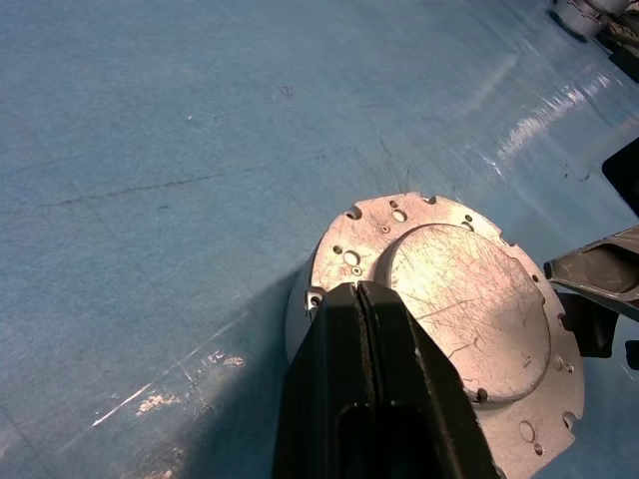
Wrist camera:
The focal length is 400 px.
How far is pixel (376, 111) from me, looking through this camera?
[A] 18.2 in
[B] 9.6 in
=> [B] 9.6 in
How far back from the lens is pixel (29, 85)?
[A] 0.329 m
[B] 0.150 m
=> [B] 0.150 m
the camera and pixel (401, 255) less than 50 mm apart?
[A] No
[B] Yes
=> [A] No
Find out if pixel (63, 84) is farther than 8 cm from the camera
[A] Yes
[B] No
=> [A] Yes
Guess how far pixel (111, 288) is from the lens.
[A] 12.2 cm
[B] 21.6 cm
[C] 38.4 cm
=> [A] 12.2 cm
